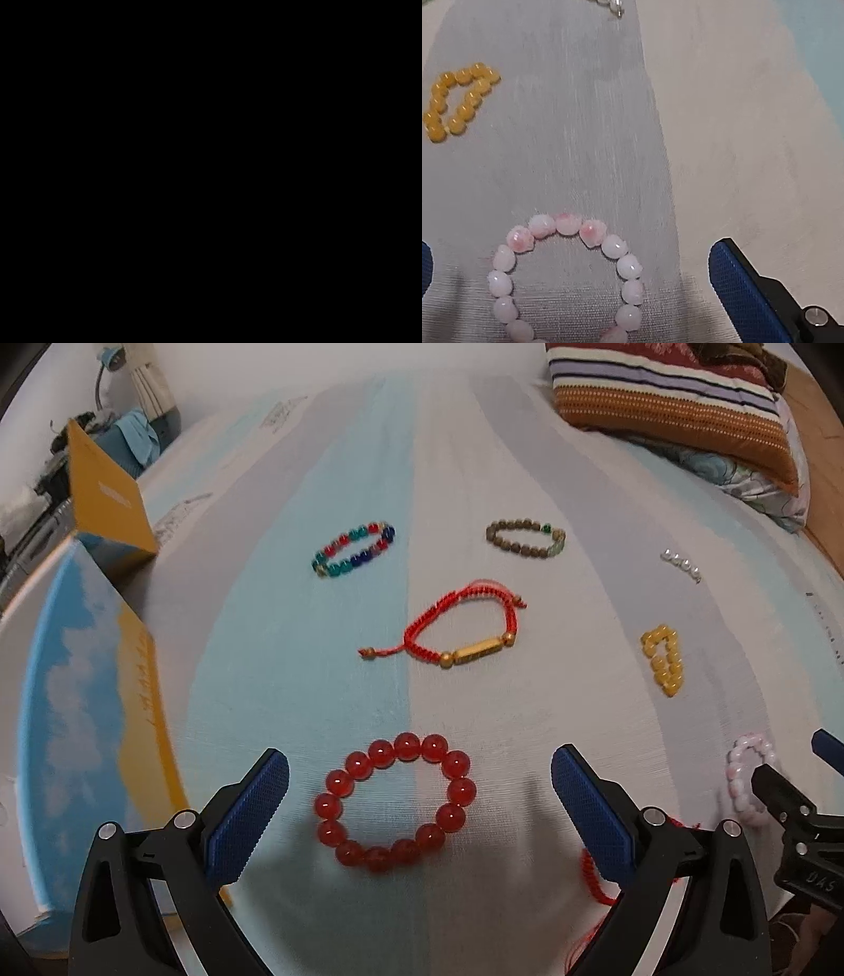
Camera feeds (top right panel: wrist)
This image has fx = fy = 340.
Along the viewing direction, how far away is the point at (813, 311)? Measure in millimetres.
75 millimetres

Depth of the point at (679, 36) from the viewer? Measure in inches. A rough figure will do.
9 inches

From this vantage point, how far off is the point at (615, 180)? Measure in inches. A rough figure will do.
7 inches

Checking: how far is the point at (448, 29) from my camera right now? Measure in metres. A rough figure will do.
0.20 metres

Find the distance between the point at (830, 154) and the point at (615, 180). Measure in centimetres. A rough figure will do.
15 centimetres

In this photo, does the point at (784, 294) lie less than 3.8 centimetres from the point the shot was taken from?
no

